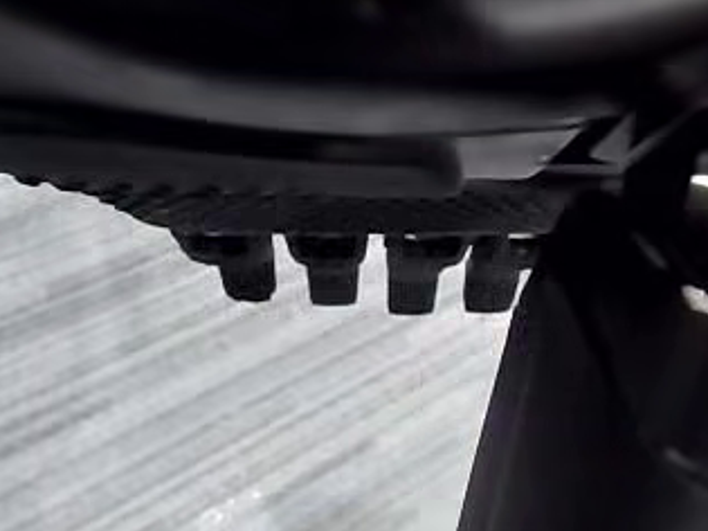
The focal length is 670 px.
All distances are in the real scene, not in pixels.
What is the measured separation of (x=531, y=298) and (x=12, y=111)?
1.96 inches

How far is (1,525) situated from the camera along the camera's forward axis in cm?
51.2

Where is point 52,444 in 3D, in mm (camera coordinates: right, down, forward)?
(-245, 147, 540)

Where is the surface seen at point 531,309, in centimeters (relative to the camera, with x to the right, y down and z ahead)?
(1.7, 0.4, 6.4)

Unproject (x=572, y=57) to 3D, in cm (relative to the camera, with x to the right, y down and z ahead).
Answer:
(1.6, -1.5, 5.1)

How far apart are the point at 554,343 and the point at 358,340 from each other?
0.59m

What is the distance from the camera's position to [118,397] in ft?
1.85

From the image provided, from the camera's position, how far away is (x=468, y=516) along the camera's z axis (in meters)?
0.07

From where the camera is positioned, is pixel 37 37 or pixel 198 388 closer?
pixel 37 37

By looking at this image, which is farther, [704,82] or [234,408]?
[234,408]

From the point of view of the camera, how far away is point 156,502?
54.5 cm

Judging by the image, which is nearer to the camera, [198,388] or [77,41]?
[77,41]

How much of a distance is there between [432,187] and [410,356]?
1.943 ft

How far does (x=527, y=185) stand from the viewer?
0.251 feet

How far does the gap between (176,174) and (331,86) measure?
0.02 m

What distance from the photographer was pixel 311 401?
61.1 cm

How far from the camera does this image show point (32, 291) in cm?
57.1

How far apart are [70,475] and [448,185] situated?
0.55m

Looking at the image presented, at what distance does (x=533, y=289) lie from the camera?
6.6cm

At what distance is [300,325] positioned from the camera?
63.1cm

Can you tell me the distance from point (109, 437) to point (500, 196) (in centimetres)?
54.3
